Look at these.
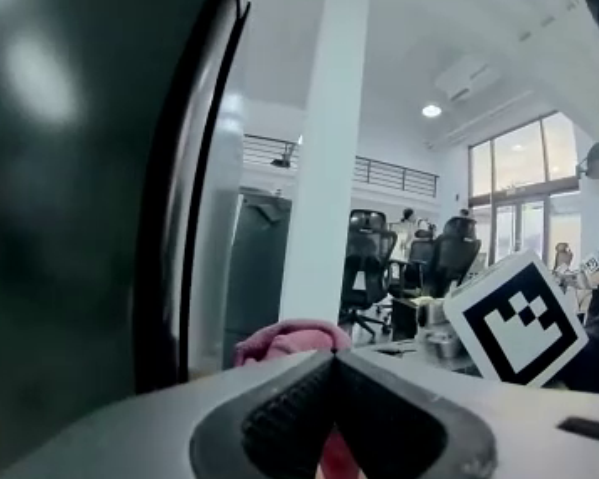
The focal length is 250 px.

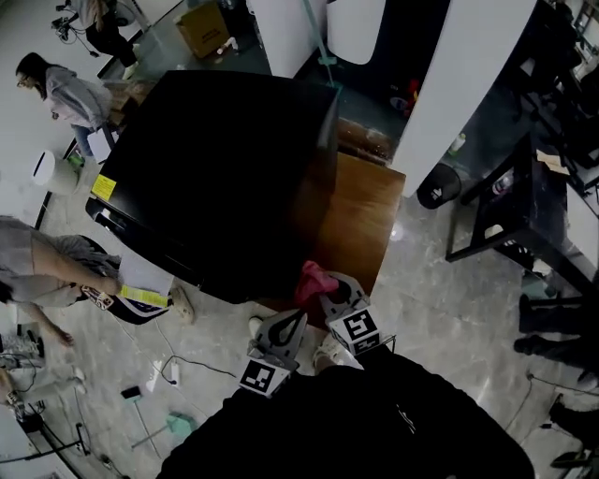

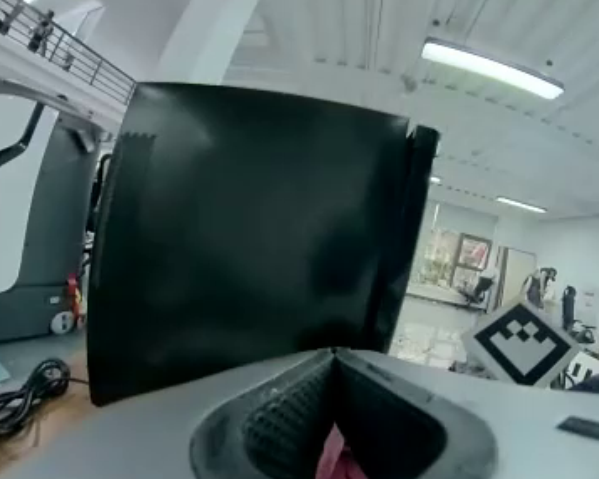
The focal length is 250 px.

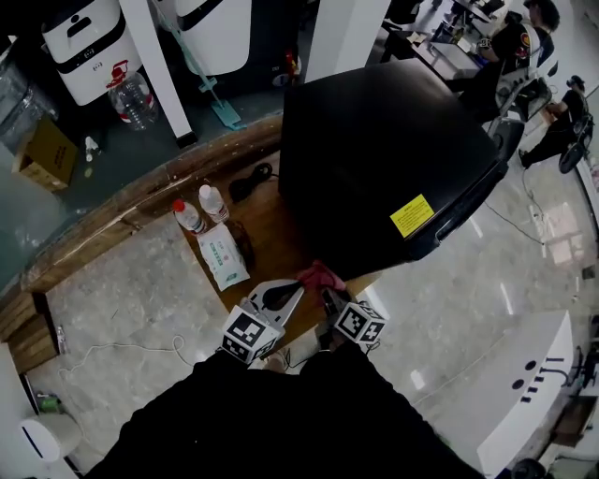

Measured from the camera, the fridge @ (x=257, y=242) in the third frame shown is twenty-six centimetres away.
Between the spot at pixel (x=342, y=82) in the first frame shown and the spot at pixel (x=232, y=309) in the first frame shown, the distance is one hundred twenty-four centimetres.
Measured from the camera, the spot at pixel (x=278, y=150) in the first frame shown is six hundred sixty-nine centimetres away.
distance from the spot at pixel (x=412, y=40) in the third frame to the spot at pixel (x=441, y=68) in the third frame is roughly forty-five centimetres
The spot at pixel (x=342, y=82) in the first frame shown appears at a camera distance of ninety-six centimetres.
